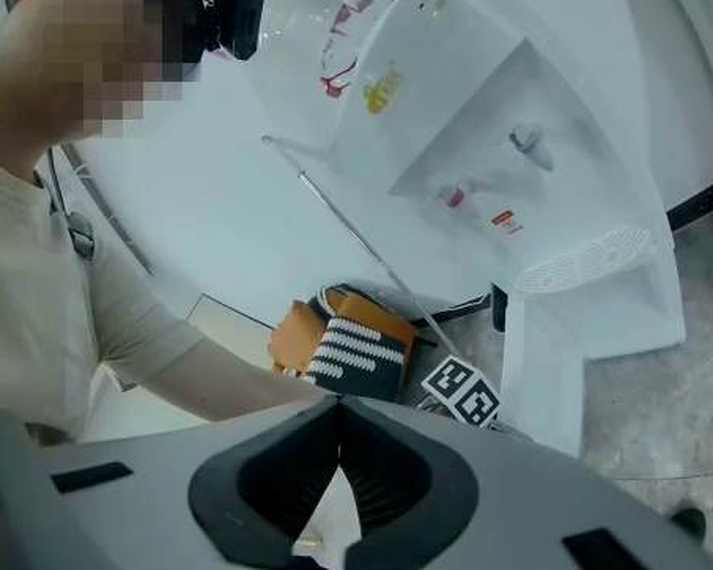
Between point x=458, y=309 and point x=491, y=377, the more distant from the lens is point x=458, y=309.
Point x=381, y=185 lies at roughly 32 cm from the camera.
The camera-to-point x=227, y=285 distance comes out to 201 cm.
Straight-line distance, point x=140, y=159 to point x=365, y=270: 130 cm.
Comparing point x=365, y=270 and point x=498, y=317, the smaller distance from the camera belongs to point x=498, y=317.
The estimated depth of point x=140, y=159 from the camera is 86 cm.
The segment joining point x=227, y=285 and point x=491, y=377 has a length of 211 cm.
